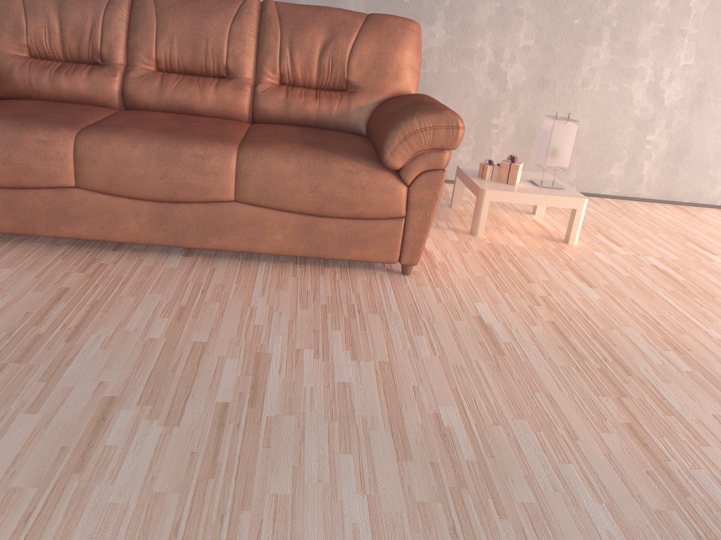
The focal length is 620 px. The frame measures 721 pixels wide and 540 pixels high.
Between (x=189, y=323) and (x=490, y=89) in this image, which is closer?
(x=189, y=323)

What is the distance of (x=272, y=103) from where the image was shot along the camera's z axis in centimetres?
274

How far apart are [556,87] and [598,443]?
9.65ft

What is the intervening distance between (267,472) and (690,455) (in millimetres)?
1043

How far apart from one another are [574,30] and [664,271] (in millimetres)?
1754

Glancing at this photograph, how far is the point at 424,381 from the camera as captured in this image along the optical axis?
5.70 feet

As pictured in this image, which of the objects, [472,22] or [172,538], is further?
[472,22]

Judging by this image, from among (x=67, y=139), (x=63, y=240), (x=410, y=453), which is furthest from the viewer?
(x=63, y=240)

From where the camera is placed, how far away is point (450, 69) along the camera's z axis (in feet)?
12.7

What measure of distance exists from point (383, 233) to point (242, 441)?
1.16m

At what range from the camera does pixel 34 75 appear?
263 centimetres

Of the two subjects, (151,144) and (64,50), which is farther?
(64,50)

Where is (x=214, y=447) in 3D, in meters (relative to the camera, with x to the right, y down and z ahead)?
(-0.32, 0.39, 1.38)

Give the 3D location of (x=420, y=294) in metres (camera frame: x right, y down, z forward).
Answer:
(0.22, 0.09, 2.32)

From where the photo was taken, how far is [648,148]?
4.14 metres

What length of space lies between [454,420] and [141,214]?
1379 millimetres

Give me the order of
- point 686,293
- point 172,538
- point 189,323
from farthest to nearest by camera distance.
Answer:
point 686,293 > point 189,323 > point 172,538

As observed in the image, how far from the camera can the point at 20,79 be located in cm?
263

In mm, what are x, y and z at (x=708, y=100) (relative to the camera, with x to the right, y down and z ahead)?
(2261, -1099, 4054)

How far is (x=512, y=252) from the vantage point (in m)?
2.90

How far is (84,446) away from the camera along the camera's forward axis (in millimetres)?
1332

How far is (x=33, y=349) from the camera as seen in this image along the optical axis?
167 centimetres

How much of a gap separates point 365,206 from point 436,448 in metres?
1.08
